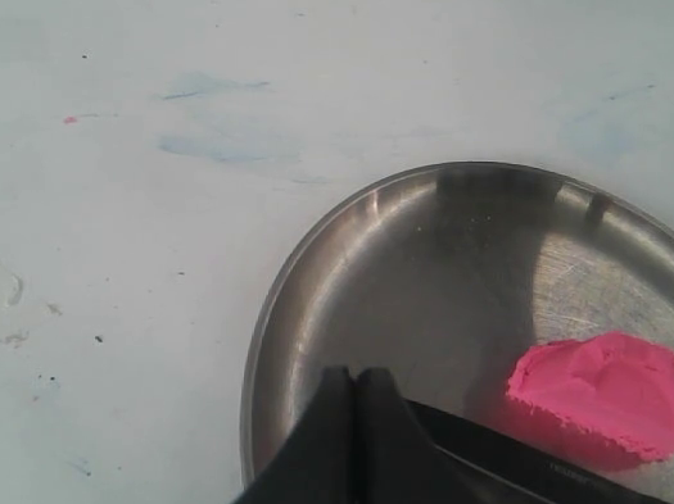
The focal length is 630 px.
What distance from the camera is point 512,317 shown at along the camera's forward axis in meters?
0.281

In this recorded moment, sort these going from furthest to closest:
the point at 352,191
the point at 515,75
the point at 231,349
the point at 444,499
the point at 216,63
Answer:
the point at 515,75
the point at 216,63
the point at 352,191
the point at 231,349
the point at 444,499

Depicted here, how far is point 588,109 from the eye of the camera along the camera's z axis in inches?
15.37

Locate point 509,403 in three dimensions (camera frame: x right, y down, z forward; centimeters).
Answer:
(7.0, 6.1, 25.6)

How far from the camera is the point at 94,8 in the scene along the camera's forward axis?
331 mm

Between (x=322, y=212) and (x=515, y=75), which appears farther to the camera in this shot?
(x=515, y=75)

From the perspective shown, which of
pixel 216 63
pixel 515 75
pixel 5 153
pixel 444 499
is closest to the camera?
pixel 444 499

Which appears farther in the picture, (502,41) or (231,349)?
(502,41)

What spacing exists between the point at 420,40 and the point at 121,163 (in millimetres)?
203

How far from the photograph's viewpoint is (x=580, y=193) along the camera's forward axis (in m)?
0.317

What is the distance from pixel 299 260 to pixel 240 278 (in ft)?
0.096

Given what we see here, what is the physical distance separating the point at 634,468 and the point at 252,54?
270 millimetres

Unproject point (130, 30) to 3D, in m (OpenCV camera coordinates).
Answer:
(-0.107, -0.115, 0.329)

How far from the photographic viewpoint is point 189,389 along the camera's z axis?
0.233m

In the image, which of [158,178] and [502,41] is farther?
[502,41]

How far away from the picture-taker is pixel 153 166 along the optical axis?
0.935 feet

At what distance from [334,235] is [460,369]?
0.076m

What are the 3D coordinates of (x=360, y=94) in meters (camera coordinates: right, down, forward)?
(0.013, -0.087, 0.348)

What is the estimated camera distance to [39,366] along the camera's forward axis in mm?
225

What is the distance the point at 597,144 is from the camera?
373mm

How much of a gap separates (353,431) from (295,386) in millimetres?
145

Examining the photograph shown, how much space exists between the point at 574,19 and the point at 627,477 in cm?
32.4

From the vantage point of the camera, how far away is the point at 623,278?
309mm
